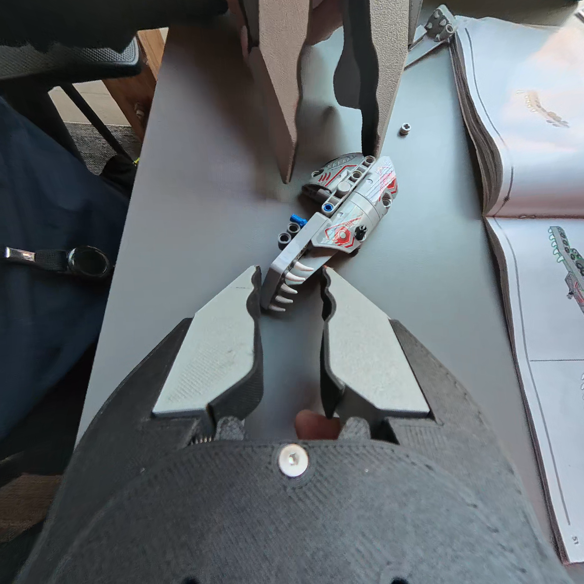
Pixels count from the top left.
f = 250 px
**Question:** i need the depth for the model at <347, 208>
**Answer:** Somewhere near 0.144 m.

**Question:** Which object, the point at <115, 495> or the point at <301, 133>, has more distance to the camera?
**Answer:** Looks like the point at <301, 133>.

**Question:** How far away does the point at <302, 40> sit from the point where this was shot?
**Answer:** Looks like 0.120 m.

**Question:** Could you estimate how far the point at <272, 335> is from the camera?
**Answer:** The depth is 0.146 m.

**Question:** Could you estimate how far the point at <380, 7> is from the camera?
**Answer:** Roughly 0.125 m from the viewpoint.

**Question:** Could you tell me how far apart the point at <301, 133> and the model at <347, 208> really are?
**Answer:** Approximately 0.082 m.

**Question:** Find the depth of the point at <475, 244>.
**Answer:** About 0.167 m.

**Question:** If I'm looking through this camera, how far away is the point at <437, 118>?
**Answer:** 0.191 m, roughly.

